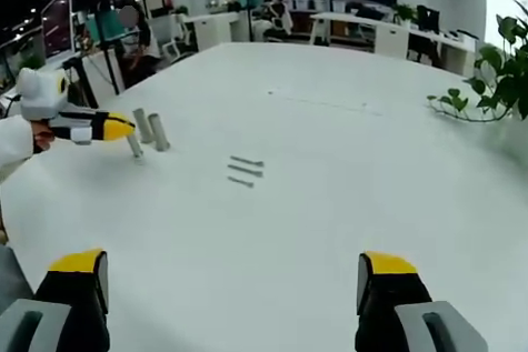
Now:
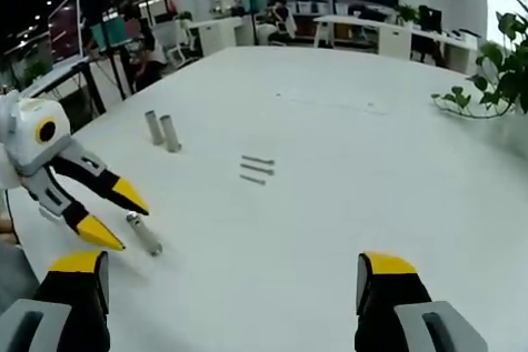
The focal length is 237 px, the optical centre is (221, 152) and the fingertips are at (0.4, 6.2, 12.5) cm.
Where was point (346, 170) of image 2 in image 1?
[338, 172]
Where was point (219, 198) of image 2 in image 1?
[207, 200]
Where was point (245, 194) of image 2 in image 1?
[234, 196]
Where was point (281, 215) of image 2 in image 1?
[270, 219]
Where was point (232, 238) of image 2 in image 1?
[220, 242]
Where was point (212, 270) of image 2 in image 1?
[200, 274]
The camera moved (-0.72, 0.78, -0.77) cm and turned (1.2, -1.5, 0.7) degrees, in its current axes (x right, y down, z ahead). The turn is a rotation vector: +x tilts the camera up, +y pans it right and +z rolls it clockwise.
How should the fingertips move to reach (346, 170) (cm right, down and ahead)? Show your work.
Match in image 1: (338, 172)
Lens distortion: too large to triangulate
Depth by eye ≈ 30.0 cm
Right of the camera ≈ 17.6 cm
Down from the camera ≈ 2.6 cm
Offset = (right, down, depth) − fingertips = (17.6, 2.6, 30.0) − (0.4, 6.2, 12.5) = (17.2, -3.6, 17.5) cm
Between the fingers? no
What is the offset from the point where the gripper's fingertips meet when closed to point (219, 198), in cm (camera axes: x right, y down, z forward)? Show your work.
Match in image 1: (207, 200)
Lens distortion: small
Without the rotation = (207, 200) rotated by (-1.2, 1.5, -0.7) degrees = (214, 205)
Shift in y = 205 − 198 = 7 px, too small to triangulate
Depth by eye ≈ 30.3 cm
Right of the camera = (x − centre x) × depth ÷ focal length = (219 − 221) × 30.3 ÷ 237 = -0.3 cm
Down from the camera = (y − centre y) × depth ÷ focal length = (198 − 152) × 30.3 ÷ 237 = 5.9 cm
Offset = (right, down, depth) − fingertips = (-0.3, 5.9, 30.3) − (0.4, 6.2, 12.5) = (-0.7, -0.3, 17.8) cm
Between the fingers? no
